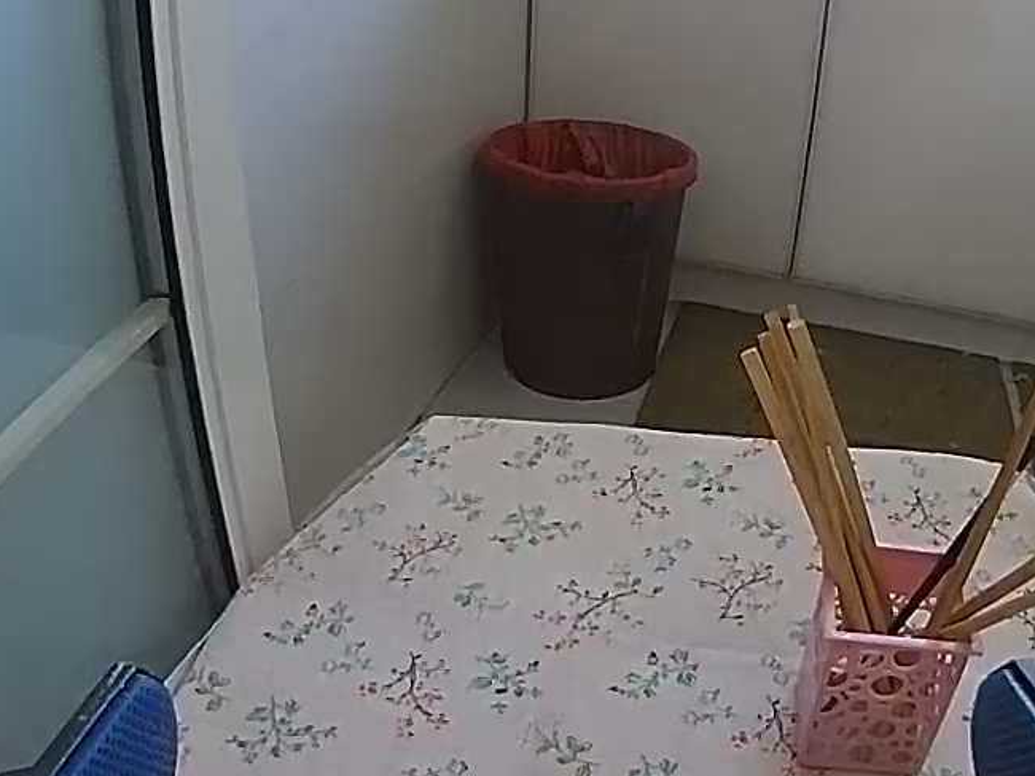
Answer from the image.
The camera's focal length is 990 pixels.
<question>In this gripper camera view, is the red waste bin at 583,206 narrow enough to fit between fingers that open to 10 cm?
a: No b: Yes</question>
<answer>a</answer>
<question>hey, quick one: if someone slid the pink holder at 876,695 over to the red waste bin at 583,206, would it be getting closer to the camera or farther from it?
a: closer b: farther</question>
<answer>b</answer>
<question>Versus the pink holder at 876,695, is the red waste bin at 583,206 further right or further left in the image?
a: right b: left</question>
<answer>b</answer>
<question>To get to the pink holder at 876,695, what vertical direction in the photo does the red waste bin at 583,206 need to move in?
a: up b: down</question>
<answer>b</answer>
